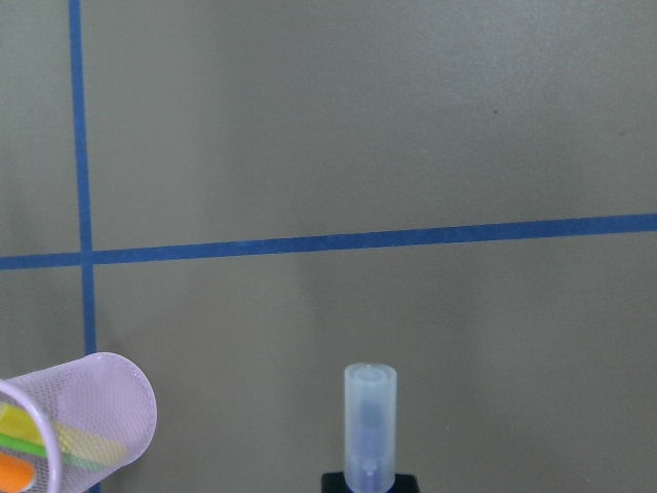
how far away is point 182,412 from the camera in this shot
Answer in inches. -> The camera is 13.4in from point 182,412.
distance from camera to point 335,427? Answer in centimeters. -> I'd say 31.5cm.
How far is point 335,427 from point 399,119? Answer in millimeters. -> ~207mm
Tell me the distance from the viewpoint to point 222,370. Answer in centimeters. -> Estimated at 33.4cm.
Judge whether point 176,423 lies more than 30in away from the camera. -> No
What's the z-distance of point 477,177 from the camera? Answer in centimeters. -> Point 477,177 sits about 29.7cm away.
